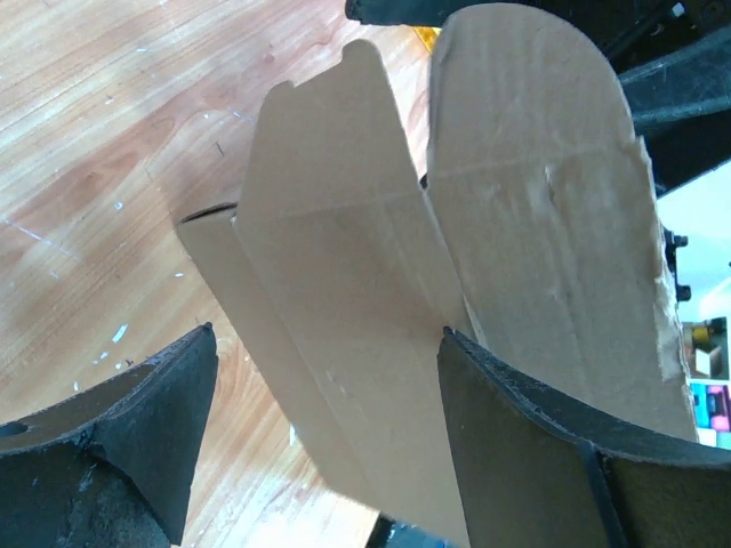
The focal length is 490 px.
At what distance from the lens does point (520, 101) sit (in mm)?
122

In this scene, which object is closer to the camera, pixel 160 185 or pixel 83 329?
pixel 83 329

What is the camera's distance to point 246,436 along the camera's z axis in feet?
0.803

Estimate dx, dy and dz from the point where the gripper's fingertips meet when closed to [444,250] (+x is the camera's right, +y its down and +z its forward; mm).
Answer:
(33, -25, -10)

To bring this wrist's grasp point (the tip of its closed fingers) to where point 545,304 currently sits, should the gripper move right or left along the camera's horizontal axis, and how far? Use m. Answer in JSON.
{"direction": "right", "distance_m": 0.059}

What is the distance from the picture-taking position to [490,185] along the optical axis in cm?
12.8

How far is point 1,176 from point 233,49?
5.50 inches

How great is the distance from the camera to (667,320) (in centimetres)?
12.3

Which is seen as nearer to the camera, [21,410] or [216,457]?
[21,410]

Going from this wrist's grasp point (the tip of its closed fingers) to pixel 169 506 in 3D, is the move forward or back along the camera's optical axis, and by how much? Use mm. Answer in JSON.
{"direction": "back", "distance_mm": 47}

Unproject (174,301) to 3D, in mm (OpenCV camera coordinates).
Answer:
(-88, 13, 220)

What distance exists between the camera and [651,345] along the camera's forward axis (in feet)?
0.412

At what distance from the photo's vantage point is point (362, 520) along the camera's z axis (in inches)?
12.26

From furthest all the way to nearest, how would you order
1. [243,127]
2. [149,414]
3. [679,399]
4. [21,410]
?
[243,127] → [21,410] → [679,399] → [149,414]

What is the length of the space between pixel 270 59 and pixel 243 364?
0.174m

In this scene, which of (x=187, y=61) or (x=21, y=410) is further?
(x=187, y=61)

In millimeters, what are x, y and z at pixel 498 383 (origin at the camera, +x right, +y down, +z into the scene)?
(27, 22, 101)

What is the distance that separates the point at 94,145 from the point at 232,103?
0.082m

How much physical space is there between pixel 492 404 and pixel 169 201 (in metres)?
0.179

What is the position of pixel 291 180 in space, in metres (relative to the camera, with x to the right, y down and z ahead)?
(-0.024, -0.030, 0.157)

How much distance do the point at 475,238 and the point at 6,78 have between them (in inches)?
7.01

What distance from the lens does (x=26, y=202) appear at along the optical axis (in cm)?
17.5

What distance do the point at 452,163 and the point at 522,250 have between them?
0.029 meters

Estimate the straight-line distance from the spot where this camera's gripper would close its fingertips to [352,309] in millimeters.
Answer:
22

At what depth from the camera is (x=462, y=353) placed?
0.124 meters

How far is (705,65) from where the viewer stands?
4.95 inches

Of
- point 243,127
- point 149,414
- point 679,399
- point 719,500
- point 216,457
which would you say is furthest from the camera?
point 243,127
